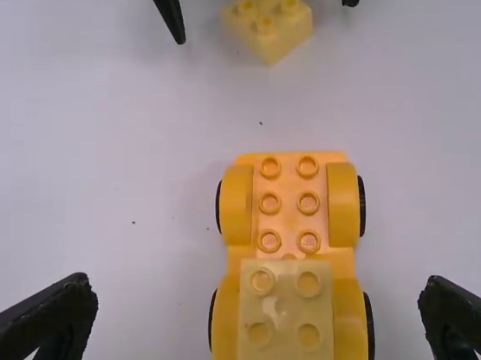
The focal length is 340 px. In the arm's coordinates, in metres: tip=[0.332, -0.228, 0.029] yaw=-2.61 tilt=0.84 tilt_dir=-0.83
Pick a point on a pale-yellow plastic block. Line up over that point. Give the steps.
Pale-yellow plastic block: pixel (269, 18)
Spot straight below the gripper: (271, 294)
Gap right in the picture ≈ -0.001 m
Gap up in the picture ≈ 0.136 m
Picture right, in the arm's axes = (cos(yaw), sin(yaw)) = (cos(-2.61), sin(-2.61)) = (-0.862, -0.507)
Picture up, in the arm's axes = (-sin(yaw), cos(yaw)) = (0.507, -0.862)
Move = gap right × picture right + gap up × picture up = -0.001 × (-0.862, -0.507) + 0.136 × (0.507, -0.862) = (0.070, -0.117) m
Target = tip + move = (0.332, -0.228) + (0.070, -0.117) = (0.402, -0.345) m
Length of the move = √(0.070² + (-0.117)²) = 0.136 m
Lined up before moving (within 0.02 m)? 0.136 ≥ 0.02, so no
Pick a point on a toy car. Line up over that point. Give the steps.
Toy car: pixel (290, 314)
Spot straight below the gripper: (271, 294)
Gap right in the picture ≈ 0.005 m
Gap up in the picture ≈ -0.007 m
Picture right, in the arm's axes = (cos(yaw), sin(yaw)) = (cos(-2.61), sin(-2.61)) = (-0.862, -0.507)
Picture up, in the arm's axes = (-sin(yaw), cos(yaw)) = (0.507, -0.862)
Move = gap right × picture right + gap up × picture up = 0.005 × (-0.862, -0.507) + (-0.007) × (0.507, -0.862) = (-0.008, 0.003) m
Target = tip + move = (0.332, -0.228) + (-0.008, 0.003) = (0.324, -0.225) m
Length of the move = √((-0.008)² + 0.003²) = 0.009 m
Lined up before moving (within 0.02 m)? 0.009 < 0.02, so yes
